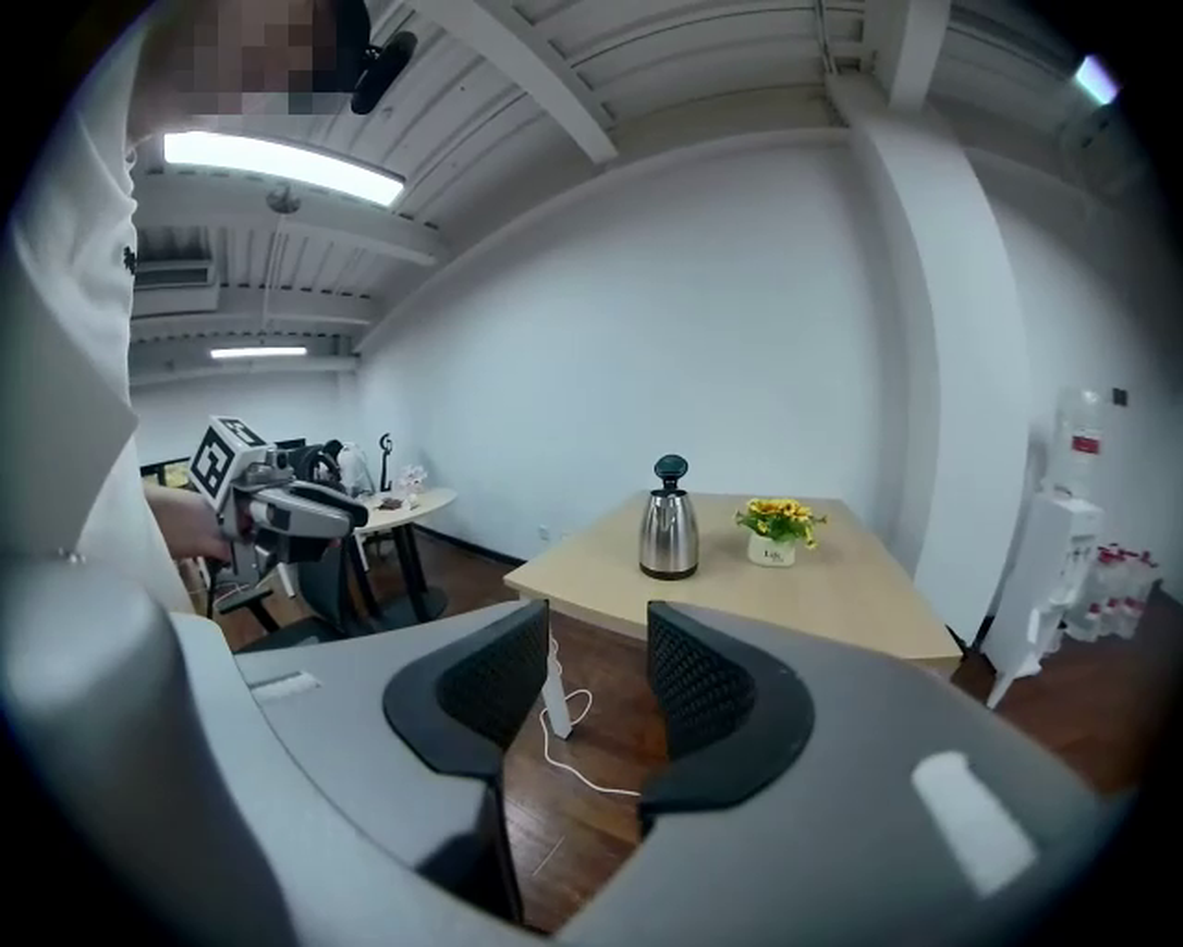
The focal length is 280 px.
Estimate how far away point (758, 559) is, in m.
0.646
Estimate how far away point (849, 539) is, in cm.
68.0
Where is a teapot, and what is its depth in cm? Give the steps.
Pixel: (668, 529)
Opposite edges: (642, 516), (694, 516)
Size in pixels = 694 - 642 = 52 px
True size ≈ 12.4 cm
Distance = focal length * true size / size in pixels = 280 * 12.4 / 52 = 66.8 cm
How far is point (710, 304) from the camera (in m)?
1.183
